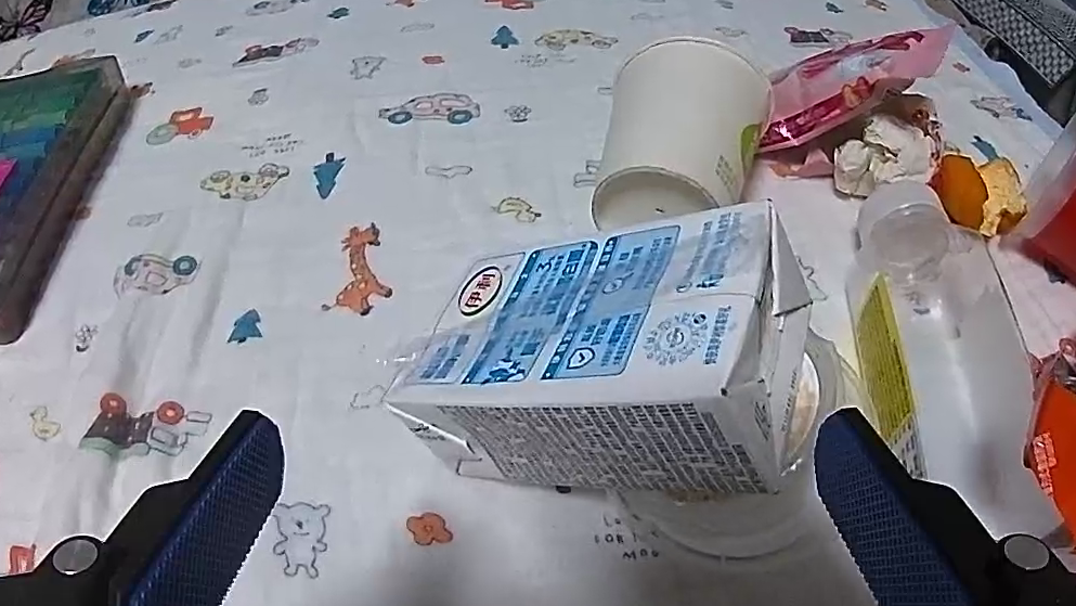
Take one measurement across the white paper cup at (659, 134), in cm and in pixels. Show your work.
Actual size ≈ 6.0 cm
Endpoints: (609, 125), (754, 152)
Size in pixels = sqrt((754 - 609)^2 + (152 - 125)^2) = 147 px
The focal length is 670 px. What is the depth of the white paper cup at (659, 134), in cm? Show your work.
Depth = focal length * actual size / size in pixels = 670 * 6.0 / 147 = 27.3 cm
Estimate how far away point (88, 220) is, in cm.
30.2
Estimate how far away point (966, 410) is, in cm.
21.3
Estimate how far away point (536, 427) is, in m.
0.160
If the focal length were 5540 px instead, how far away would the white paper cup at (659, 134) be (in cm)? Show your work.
Depth = focal length * actual size / size in pixels = 5540 * 6.0 / 147 = 226.1 cm
